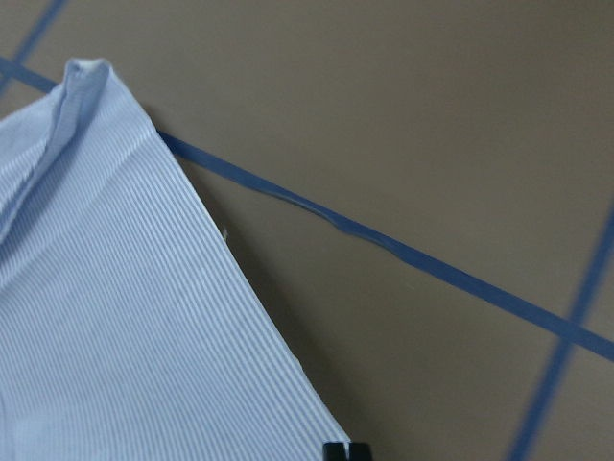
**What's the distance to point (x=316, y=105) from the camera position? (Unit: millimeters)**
284 mm

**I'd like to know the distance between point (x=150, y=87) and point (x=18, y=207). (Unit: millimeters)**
112 mm

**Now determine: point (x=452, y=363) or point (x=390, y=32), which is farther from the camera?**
Point (x=390, y=32)

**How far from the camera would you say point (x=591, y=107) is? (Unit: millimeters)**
273 mm

